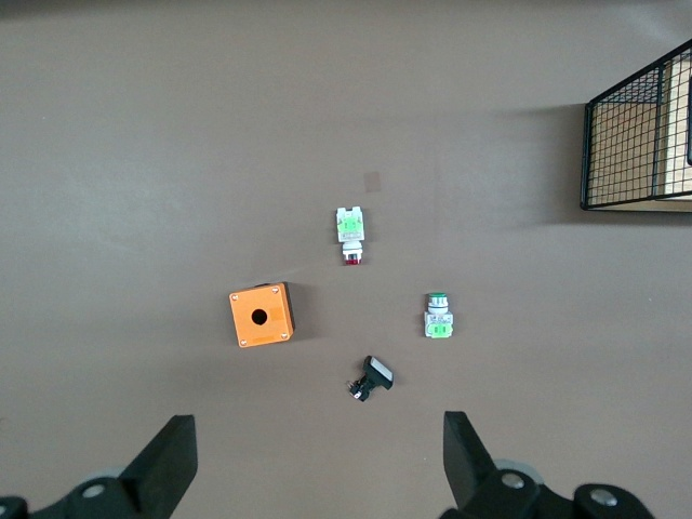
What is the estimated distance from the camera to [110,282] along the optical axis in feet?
2.097

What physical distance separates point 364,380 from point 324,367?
0.211ft

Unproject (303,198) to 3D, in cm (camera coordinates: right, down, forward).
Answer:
(-6.9, -9.8, 62.6)

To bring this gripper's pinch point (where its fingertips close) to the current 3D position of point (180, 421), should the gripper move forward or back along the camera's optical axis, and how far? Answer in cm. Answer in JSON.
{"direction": "back", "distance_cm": 2.3}

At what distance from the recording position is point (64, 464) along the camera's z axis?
0.660 m

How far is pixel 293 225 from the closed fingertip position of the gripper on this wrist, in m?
0.486

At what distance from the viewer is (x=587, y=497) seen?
0.316 ft

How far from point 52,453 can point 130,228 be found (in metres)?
0.381

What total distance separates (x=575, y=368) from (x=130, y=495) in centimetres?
67.2

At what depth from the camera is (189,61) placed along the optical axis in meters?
0.616

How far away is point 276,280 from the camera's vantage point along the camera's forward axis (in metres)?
0.635

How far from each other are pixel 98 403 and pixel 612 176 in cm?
83.2

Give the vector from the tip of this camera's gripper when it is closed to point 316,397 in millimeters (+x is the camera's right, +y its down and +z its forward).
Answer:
(-41, 143, 482)

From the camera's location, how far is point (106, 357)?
647mm

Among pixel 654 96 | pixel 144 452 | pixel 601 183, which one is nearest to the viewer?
pixel 144 452

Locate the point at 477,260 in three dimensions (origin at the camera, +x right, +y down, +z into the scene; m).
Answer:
(0.192, -0.006, 0.629)

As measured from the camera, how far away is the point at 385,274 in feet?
2.074

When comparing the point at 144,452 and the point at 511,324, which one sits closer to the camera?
the point at 144,452

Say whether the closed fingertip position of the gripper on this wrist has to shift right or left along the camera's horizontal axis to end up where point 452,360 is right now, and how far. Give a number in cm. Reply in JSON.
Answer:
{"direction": "right", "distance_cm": 16.8}

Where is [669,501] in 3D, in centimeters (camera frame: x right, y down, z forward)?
(49.7, 36.8, 64.8)

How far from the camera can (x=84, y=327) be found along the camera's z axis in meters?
0.644

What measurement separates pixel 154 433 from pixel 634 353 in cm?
75.4

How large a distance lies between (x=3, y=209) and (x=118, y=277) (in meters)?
0.202

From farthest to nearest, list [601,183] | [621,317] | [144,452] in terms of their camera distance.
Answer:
[621,317]
[601,183]
[144,452]

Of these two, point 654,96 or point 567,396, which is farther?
point 567,396

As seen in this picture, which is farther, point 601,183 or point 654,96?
point 601,183

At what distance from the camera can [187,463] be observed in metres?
0.143
